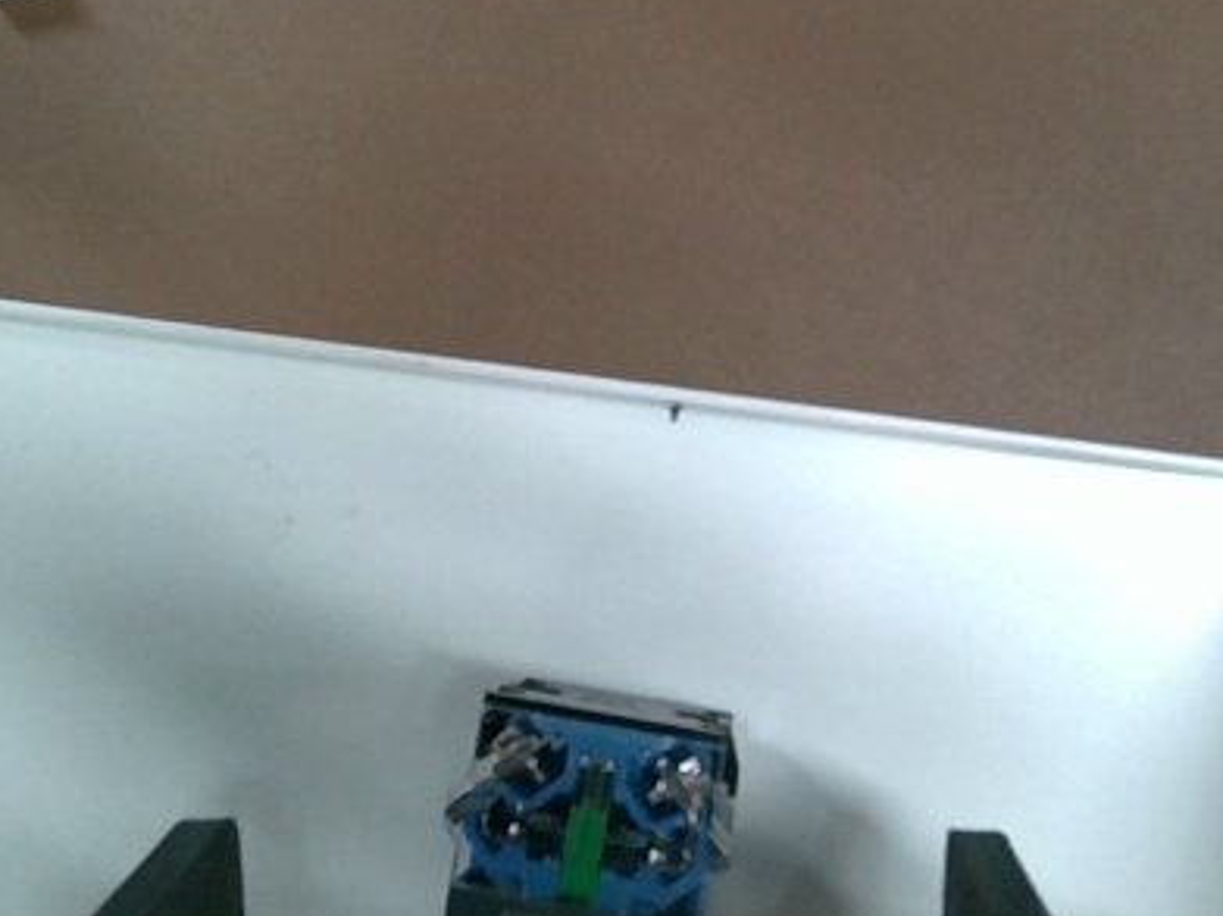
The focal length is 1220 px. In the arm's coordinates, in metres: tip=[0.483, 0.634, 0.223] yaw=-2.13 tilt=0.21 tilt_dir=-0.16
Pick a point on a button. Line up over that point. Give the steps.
Button: at (589, 861)
Where the gripper would land: (609, 844)
Error right in the picture: about -0.003 m
Error up in the picture: about -0.002 m
Picture right, in the arm's axes = (cos(yaw), sin(yaw)) = (cos(-2.13), sin(-2.13)) = (-0.531, -0.848)
Picture up, in the arm's axes = (-sin(yaw), cos(yaw)) = (0.848, -0.531)
Move = error right * picture right + error up * picture up = -0.003 * (-0.531, -0.848) + (-0.002) * (0.848, -0.531) = (0.000, 0.004) m
Goal = tip + move = (0.483, 0.634) + (0.000, 0.004) = (0.483, 0.638) m
Distance to move = sqrt(0.000^2 + 0.004^2) = 0.004 m
Lined up before the move (within 0.02 m)? 0.004 < 0.02, so yes
